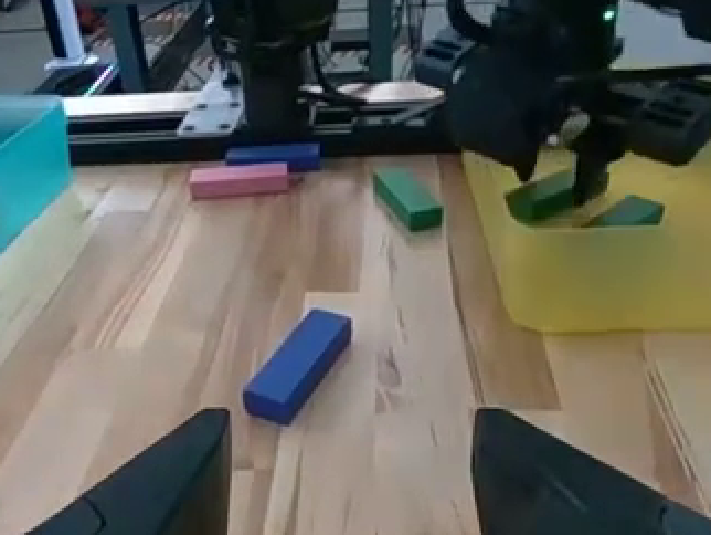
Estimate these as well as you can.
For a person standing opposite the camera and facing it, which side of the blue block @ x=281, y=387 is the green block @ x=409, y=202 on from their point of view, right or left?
Left

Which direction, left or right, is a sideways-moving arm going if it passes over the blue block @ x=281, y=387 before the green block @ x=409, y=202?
Right

